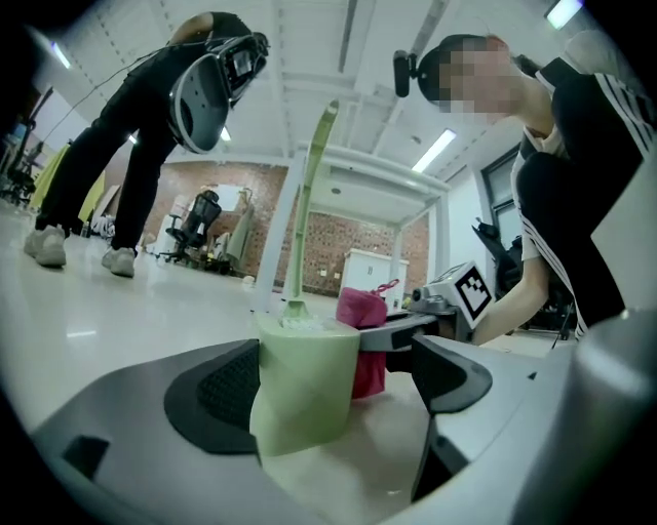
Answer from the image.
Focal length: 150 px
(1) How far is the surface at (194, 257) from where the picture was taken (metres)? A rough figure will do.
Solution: 2.1 meters
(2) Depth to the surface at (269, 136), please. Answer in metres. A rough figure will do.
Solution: 2.6 meters
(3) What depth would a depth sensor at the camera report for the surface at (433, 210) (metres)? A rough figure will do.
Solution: 3.1 meters
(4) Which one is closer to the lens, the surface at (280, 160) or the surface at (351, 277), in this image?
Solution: the surface at (351, 277)
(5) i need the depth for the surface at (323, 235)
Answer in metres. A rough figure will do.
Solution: 2.9 meters
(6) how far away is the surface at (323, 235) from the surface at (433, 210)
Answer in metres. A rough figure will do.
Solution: 2.6 meters
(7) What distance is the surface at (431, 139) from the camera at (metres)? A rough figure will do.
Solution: 2.1 meters
